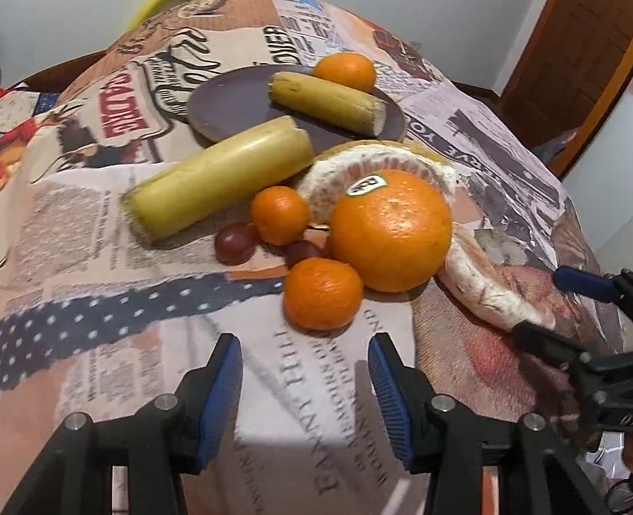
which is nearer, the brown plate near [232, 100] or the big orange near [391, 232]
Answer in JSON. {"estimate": "big orange"}
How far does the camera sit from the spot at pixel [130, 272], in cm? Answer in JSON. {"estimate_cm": 14.8}
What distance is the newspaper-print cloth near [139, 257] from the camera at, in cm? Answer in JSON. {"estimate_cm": 15.5}
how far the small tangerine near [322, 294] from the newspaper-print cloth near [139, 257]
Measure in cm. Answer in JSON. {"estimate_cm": 10.2}
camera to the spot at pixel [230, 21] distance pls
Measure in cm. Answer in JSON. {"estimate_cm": 39.8}
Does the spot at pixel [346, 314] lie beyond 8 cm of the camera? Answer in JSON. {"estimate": true}
